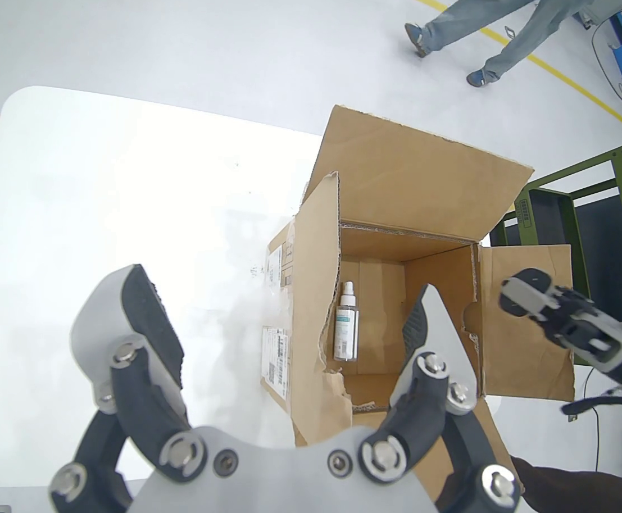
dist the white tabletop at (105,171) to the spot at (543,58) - 141.7 inches
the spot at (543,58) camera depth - 97.0 inches
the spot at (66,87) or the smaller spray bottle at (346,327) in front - the smaller spray bottle at (346,327)
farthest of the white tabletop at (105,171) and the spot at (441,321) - the white tabletop at (105,171)
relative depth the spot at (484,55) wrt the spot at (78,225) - 65.5 inches
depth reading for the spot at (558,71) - 100.6 inches
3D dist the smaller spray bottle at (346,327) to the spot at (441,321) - 14.2 inches
